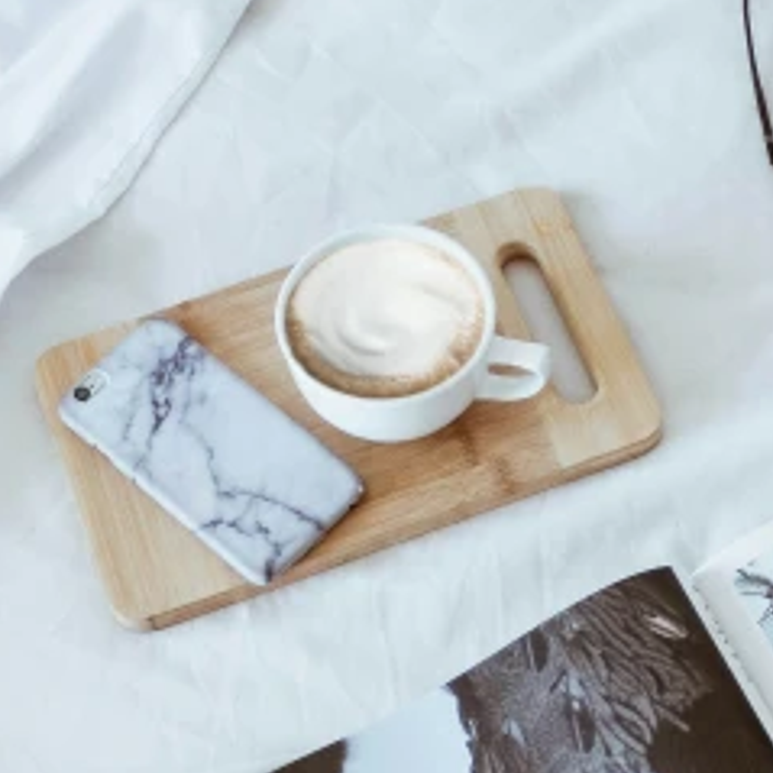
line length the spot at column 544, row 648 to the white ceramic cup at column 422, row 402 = 118 mm
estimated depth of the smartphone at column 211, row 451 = 1202 mm
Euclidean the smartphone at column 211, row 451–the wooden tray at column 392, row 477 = 80 mm
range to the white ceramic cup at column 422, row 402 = 1172 mm
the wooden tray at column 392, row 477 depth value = 1208 mm
